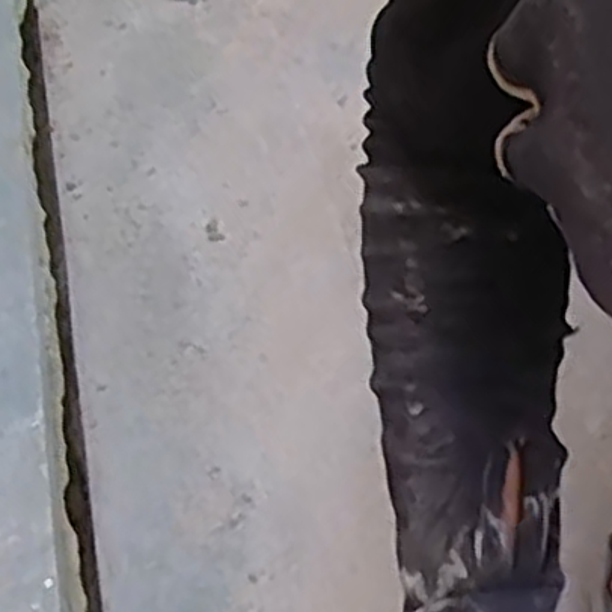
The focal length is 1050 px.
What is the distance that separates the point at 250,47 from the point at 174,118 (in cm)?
10.4

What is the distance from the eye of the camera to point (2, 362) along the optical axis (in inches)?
19.81

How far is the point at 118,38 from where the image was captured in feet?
2.836

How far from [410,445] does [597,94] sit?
0.196 meters

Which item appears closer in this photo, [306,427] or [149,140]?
[306,427]

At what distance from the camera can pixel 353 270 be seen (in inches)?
26.18

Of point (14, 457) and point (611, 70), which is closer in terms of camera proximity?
point (611, 70)

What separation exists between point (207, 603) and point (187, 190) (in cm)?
30.5

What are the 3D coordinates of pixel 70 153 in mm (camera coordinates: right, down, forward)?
(-172, -112, 773)

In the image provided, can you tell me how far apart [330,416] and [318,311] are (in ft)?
0.265

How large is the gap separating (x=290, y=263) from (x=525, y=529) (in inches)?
14.74

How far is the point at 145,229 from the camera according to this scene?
708 millimetres

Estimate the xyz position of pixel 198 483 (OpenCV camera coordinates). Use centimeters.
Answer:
(-5.7, 9.4, 57.1)

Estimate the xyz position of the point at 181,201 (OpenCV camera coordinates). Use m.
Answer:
(-0.085, -0.072, 0.722)

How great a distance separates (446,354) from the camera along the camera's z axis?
1.131 feet

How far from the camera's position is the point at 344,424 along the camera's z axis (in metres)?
0.584

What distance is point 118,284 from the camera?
0.672 metres

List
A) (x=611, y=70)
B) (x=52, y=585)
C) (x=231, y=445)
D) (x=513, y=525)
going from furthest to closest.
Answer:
(x=231, y=445), (x=52, y=585), (x=513, y=525), (x=611, y=70)

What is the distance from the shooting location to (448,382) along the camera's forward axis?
0.341 meters

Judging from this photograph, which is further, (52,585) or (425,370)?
(52,585)

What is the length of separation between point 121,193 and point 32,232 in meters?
0.146

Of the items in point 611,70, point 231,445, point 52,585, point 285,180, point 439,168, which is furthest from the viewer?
point 285,180

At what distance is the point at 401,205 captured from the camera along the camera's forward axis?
1.205 feet
